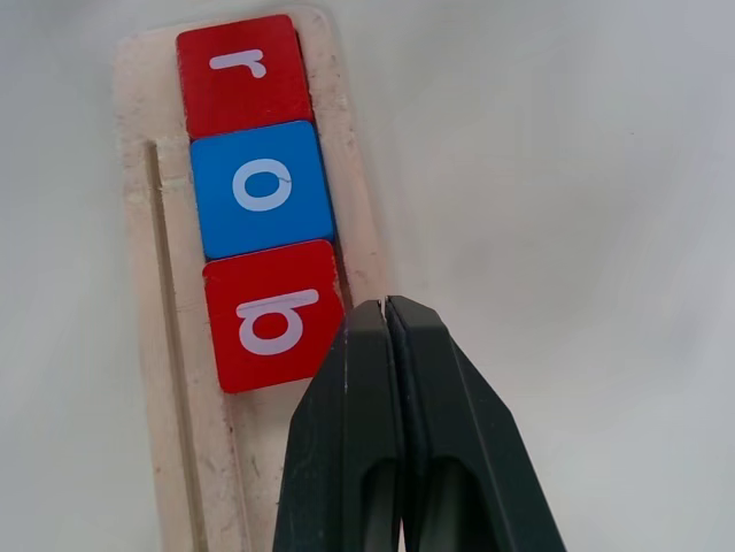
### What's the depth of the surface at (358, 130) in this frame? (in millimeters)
approx. 136 mm

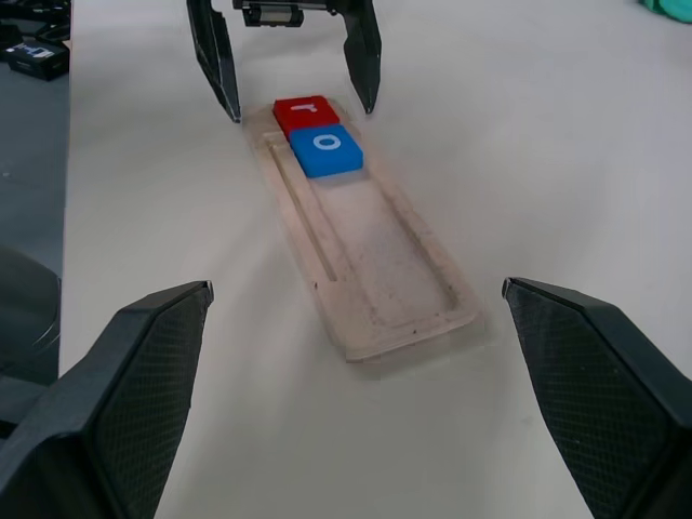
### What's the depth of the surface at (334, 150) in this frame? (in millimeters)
approx. 246 mm

